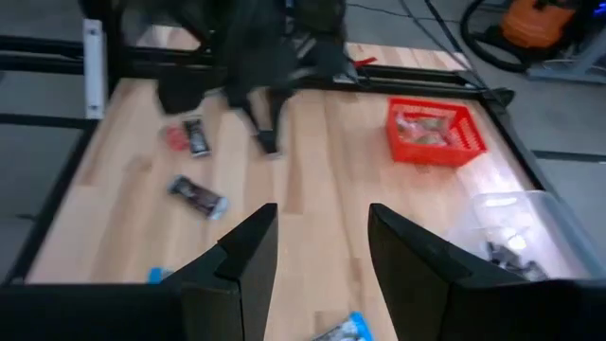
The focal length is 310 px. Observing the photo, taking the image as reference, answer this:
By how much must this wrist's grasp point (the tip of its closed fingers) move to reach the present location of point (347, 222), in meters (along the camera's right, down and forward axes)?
(0.055, 0.057, 0.327)

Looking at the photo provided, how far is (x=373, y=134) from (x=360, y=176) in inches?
4.16

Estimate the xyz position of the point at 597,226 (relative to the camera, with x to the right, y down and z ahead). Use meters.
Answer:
(1.527, 0.300, 1.579)

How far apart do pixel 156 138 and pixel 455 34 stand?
9.554 feet

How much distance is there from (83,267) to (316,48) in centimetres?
35.4

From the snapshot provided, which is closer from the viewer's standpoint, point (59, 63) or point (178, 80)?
point (178, 80)

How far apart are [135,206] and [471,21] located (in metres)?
3.32

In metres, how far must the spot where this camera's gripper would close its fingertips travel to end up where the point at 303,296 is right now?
0.29

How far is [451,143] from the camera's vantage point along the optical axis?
541 mm

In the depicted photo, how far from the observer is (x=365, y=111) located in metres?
0.59

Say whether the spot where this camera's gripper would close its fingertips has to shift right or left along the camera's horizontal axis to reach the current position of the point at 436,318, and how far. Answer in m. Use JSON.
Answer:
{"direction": "right", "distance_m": 0.018}

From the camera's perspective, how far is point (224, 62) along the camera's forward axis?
279 millimetres

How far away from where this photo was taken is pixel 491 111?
0.63 meters

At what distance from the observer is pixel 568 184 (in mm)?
1740

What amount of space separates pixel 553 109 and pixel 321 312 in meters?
2.62

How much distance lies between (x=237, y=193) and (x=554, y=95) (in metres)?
2.80

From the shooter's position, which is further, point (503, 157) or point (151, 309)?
point (503, 157)

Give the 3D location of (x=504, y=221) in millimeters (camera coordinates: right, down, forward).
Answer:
(314, 81, 474)

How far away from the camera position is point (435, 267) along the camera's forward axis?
6.4cm

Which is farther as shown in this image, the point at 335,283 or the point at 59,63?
the point at 59,63

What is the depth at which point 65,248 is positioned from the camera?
360 mm

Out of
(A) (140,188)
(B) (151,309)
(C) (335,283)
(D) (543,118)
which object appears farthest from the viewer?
(D) (543,118)

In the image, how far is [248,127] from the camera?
20.57 inches

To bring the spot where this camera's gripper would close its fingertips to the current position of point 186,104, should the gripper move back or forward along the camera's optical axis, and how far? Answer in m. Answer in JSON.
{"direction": "forward", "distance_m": 0.172}

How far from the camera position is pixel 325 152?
51.1 centimetres

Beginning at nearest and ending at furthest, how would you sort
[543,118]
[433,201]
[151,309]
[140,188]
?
[151,309] → [140,188] → [433,201] → [543,118]

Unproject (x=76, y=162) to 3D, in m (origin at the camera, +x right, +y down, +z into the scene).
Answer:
(-0.319, -0.009, 0.433)
